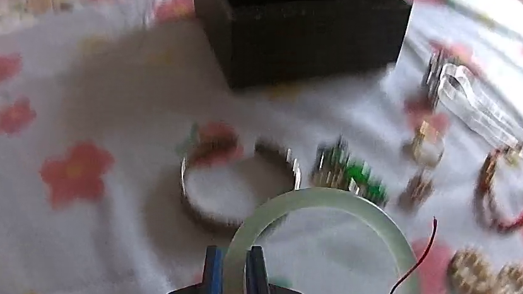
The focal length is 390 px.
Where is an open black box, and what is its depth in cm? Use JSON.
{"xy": [298, 16], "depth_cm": 21.2}
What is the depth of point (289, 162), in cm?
20.3
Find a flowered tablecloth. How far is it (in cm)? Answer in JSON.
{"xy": [108, 250], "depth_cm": 17.6}
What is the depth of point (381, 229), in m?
0.140
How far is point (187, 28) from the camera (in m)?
0.299
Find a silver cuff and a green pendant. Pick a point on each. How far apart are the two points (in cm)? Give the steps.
Silver cuff: at (209, 202), depth ~ 19.4 cm
Green pendant: at (352, 174), depth ~ 20.3 cm
Offset in the image plane ~ 7.7 cm
Depth offset = 20.3 - 19.4 = 0.9 cm
Distance = sqrt(offset in the image plane**2 + depth offset**2) = sqrt(7.7**2 + 0.9**2) = 7.8 cm
